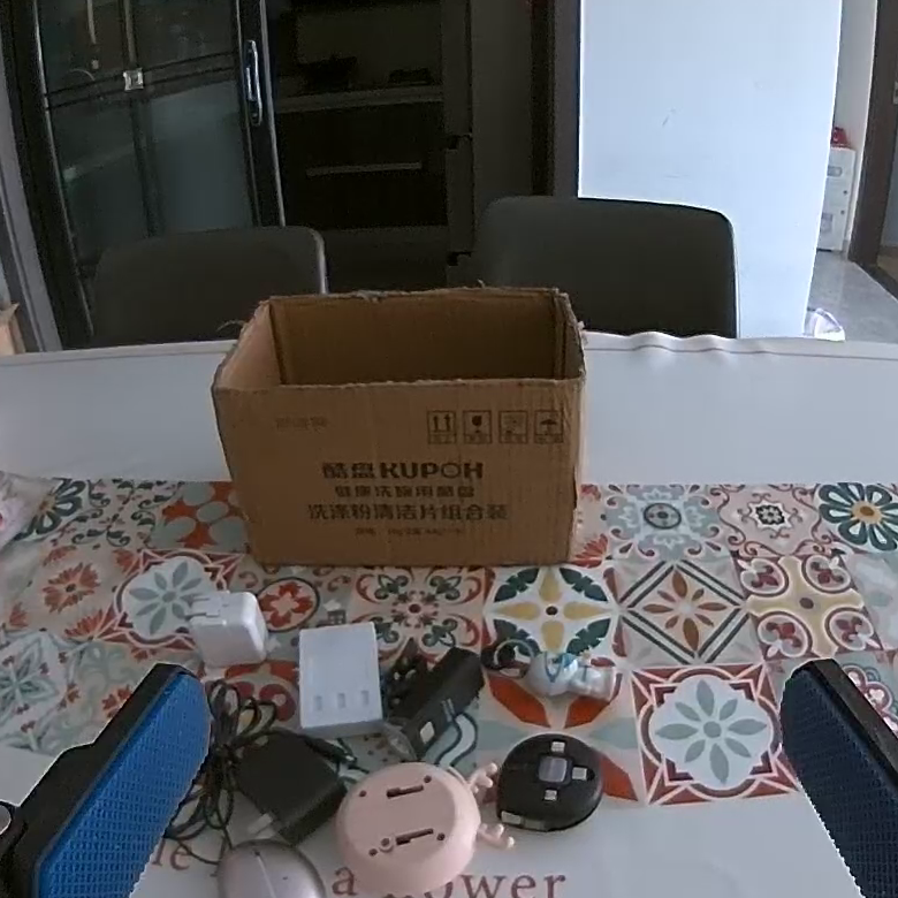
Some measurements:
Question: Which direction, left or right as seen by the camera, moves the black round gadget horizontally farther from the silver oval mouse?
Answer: Right

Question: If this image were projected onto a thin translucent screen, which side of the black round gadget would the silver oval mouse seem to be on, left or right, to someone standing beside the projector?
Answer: Left

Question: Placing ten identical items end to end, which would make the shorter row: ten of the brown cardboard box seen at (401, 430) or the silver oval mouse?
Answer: The silver oval mouse

